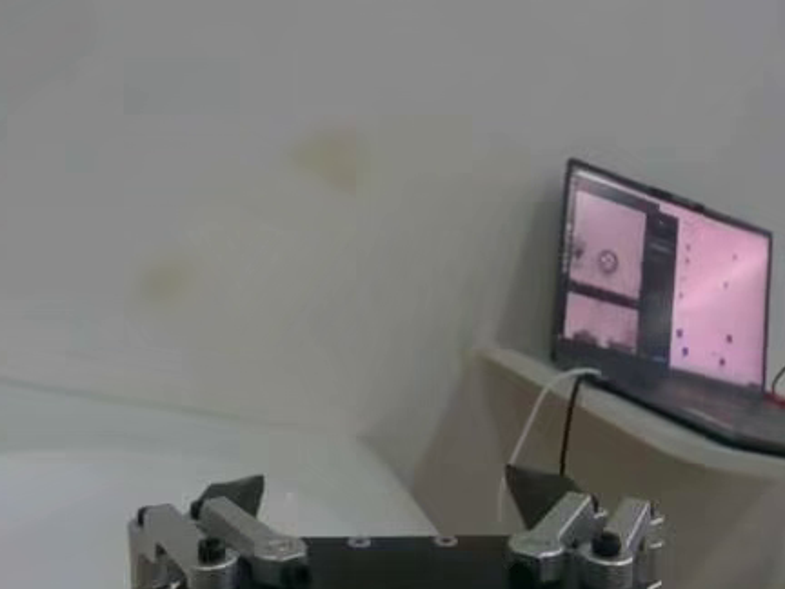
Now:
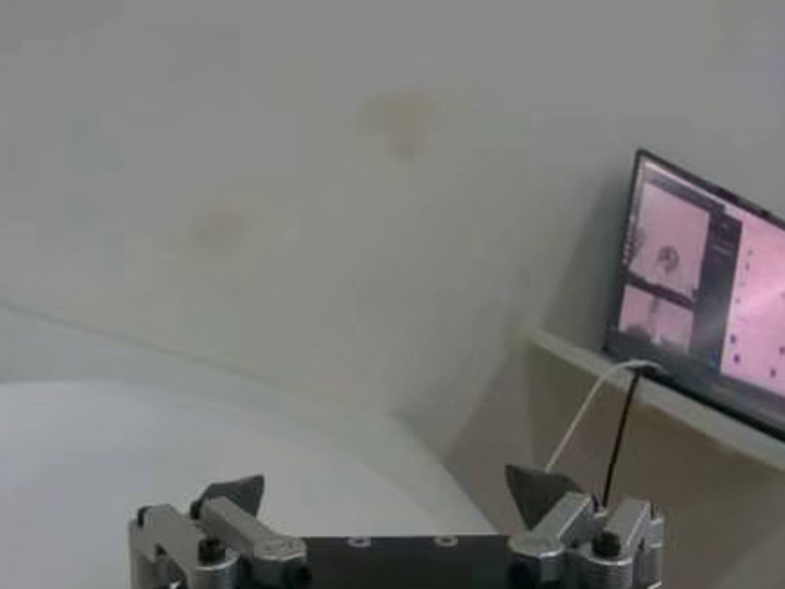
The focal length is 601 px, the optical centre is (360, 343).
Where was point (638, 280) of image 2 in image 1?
[580, 286]
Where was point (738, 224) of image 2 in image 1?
[674, 221]
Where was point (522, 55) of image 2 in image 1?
[445, 80]
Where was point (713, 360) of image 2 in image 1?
[661, 355]
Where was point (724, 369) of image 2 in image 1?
[673, 363]
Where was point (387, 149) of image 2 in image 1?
[322, 184]
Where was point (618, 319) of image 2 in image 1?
[563, 326]
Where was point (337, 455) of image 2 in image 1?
[289, 493]
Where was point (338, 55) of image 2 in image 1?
[264, 98]
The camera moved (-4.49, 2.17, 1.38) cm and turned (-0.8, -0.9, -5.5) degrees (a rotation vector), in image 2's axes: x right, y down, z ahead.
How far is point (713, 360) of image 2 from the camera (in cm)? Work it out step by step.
Same point in image 1: (661, 355)
Lens distortion: small
With the camera's turn undone = (661, 355) rotated by (0.8, 0.9, 5.5) degrees = (671, 376)
Parallax in x = 671 - 713 = -42 px
Pixels from centre = 671 - 360 = 311 px
Depth = (focal length × move right - pixels from centre × move ahead) / parallax = (601 × (-4.49) - 311 × 1.38) / (-42) = (-2698.49 - 429.18) / (-42) = -3127.67 / (-42) = 74.5 cm
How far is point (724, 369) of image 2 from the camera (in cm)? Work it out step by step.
Same point in image 1: (673, 363)
Lens distortion: small
With the camera's turn undone = (673, 363) rotated by (0.8, 0.9, 5.5) degrees = (682, 385)
Parallax in x = 682 - 724 = -42 px
Pixels from centre = 682 - 360 = 322 px
Depth = (focal length × move right - pixels from centre × move ahead) / parallax = (601 × (-4.49) - 322 × 1.38) / (-42) = (-2698.49 - 444.36) / (-42) = -3142.85 / (-42) = 74.8 cm
